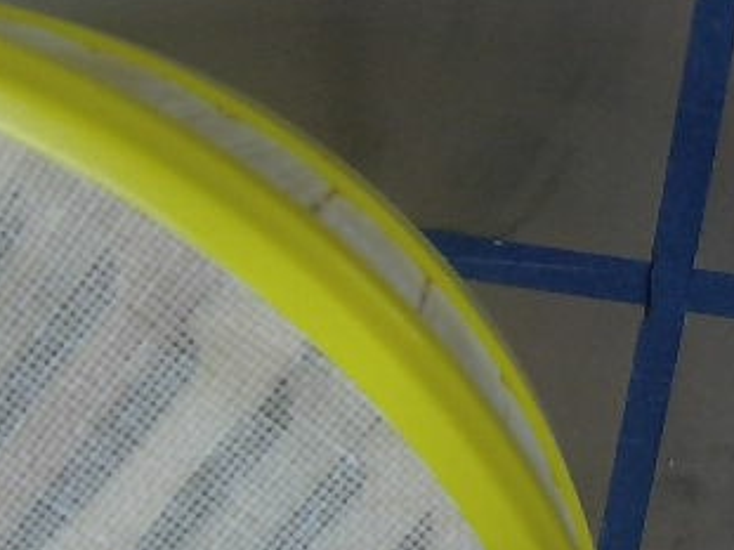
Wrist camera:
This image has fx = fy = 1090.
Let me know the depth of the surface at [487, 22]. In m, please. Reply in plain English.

Around 0.237m.

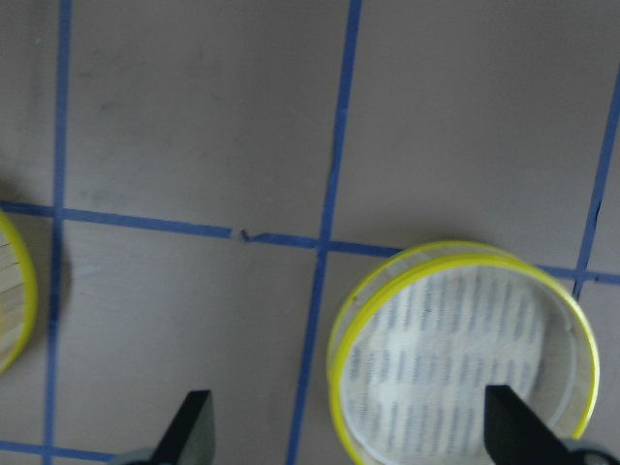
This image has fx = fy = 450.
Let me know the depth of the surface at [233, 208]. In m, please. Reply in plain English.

Around 0.386m.

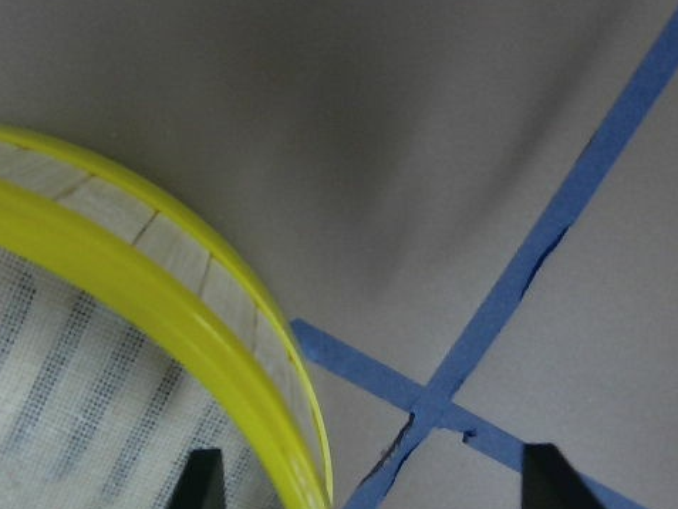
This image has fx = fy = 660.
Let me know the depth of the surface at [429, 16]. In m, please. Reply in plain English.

Around 0.170m.

